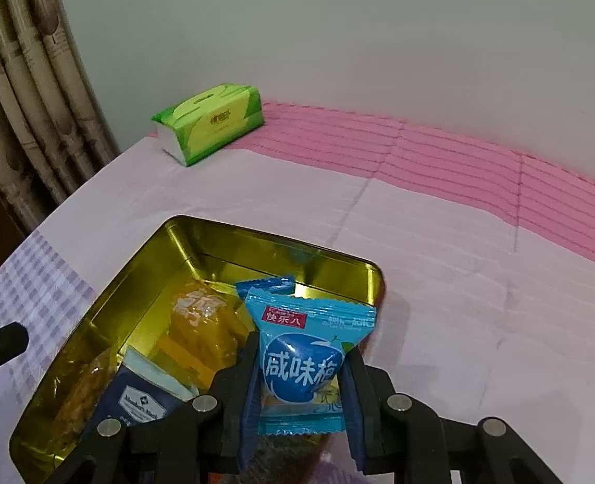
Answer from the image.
Query: please estimate depth for the point at <506, 34>
1) 138 millimetres 2) 248 millimetres 3) 76 millimetres 4) 447 millimetres
Result: 2
Query: The gold tin at pixel <205, 245> — depth?
1) 382 millimetres 2) 262 millimetres
Result: 2
Query: Where along the depth axis is the blue candy packet at pixel <304, 365>, counting from the camera?
1) 34 millimetres 2) 96 millimetres 3) 68 millimetres 4) 48 millimetres
Result: 2
Query: Which has the lower depth value, the point at <451, 1> or the point at <461, 348>?
1) the point at <461, 348> 2) the point at <451, 1>
Result: 1
